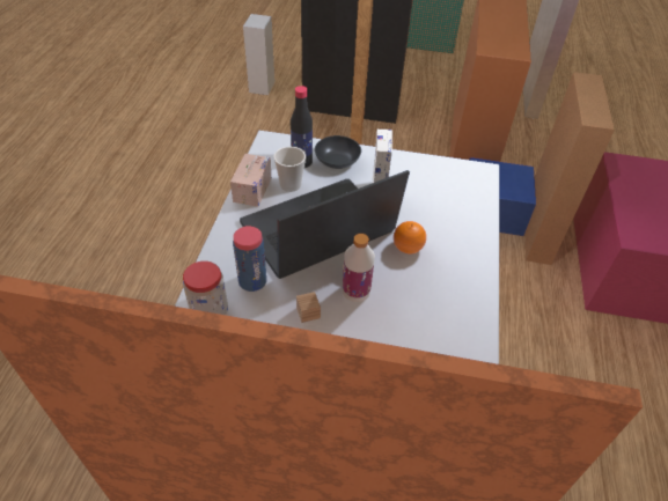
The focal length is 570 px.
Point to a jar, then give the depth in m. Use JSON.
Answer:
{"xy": [205, 287], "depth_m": 1.153}

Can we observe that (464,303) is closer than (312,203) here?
Yes

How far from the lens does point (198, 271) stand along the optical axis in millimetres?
1180

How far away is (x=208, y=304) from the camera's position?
1187 mm

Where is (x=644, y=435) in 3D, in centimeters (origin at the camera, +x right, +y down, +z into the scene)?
(111.7, 66.6, 206.2)

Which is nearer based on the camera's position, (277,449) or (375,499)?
(277,449)

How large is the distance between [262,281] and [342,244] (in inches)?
8.28

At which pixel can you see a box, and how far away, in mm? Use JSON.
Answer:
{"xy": [382, 155], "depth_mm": 1392}

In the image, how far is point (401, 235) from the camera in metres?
1.349

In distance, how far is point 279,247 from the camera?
1.227 m

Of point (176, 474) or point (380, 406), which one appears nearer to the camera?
point (380, 406)

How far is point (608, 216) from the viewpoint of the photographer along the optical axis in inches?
92.10

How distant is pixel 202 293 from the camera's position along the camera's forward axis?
1.162 meters

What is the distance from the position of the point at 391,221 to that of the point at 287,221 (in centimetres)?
32.6

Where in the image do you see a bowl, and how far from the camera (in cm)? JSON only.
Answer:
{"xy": [337, 152], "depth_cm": 164.7}

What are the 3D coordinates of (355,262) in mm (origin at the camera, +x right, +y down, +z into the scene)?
(46, 24, 1200)

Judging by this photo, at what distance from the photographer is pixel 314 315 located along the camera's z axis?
1241 millimetres

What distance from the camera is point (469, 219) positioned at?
4.862 ft

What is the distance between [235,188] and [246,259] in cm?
30.8

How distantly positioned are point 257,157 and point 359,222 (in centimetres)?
36.7
